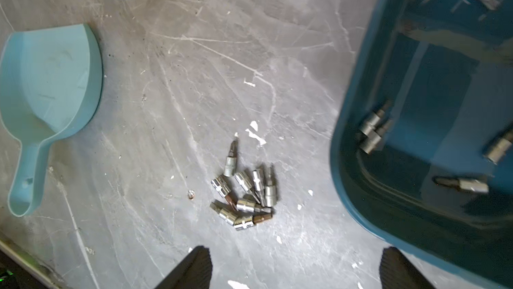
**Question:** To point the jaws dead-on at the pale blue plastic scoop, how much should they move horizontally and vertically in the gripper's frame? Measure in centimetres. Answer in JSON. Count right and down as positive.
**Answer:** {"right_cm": -30.7, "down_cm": -2.0}

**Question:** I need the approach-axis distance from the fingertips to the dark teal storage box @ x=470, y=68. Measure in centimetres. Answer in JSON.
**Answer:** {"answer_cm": 12.1}

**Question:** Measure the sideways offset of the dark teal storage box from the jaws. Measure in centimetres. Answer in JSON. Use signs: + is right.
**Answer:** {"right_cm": 14.1}

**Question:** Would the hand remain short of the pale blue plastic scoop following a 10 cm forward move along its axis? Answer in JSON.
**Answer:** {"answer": true}

